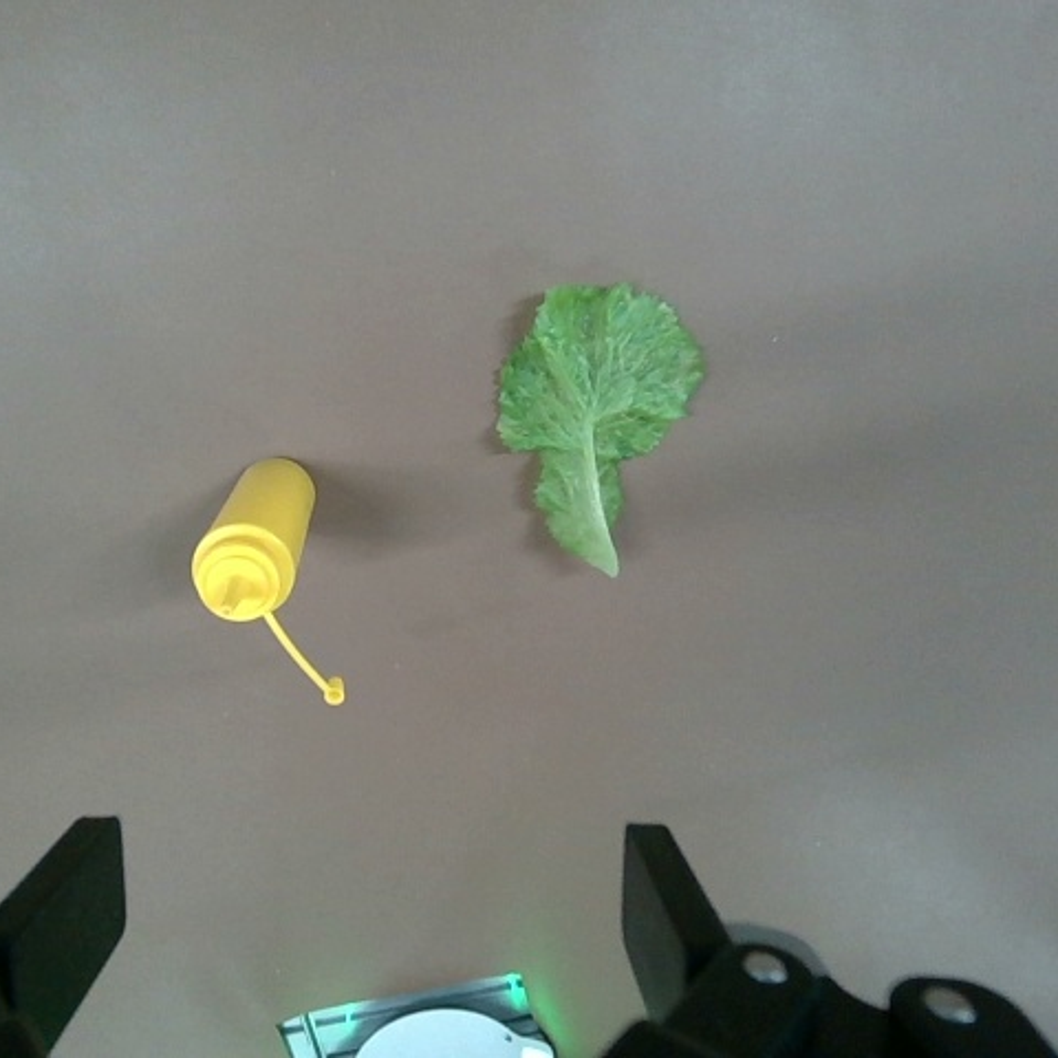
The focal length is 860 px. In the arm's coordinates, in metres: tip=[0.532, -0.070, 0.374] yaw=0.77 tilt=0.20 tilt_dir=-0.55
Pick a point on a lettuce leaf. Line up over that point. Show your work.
Lettuce leaf: at (605, 369)
Where the gripper would land: (381, 443)
Error right in the picture ≈ 0.130 m
Error up in the picture ≈ 0.047 m
Picture right, in the arm's axes = (cos(yaw), sin(yaw)) = (cos(0.77), sin(0.77)) = (0.718, 0.696)
Picture up, in the arm's axes = (-sin(yaw), cos(yaw)) = (-0.696, 0.718)
Move = error right × picture right + error up × picture up = 0.130 × (0.718, 0.696) + 0.047 × (-0.696, 0.718) = (0.061, 0.124) m
Goal = tip + move = (0.532, -0.070) + (0.061, 0.124) = (0.593, 0.054) m
Distance to move = √(0.061² + 0.124²) = 0.138 m
Lined up before moving (within 0.02 m)? 0.138 ≥ 0.02, so no
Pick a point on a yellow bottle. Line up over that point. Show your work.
Yellow bottle: at (247, 552)
Where the gripper would land: (381, 443)
Error right in the picture ≈ -0.061 m
Error up in the picture ≈ -0.018 m
Picture right, in the arm's axes = (cos(yaw), sin(yaw)) = (cos(0.77), sin(0.77)) = (0.718, 0.696)
Picture up, in the arm's axes = (-sin(yaw), cos(yaw)) = (-0.696, 0.718)
Move = error right × picture right + error up × picture up = -0.061 × (0.718, 0.696) + (-0.018) × (-0.696, 0.718) = (-0.031, -0.055) m
Goal = tip + move = (0.532, -0.070) + (-0.031, -0.055) = (0.501, -0.125) m
Distance to move = √((-0.031)² + (-0.055)²) = 0.063 m
Lined up before moving (within 0.02 m)? 0.063 ≥ 0.02, so no
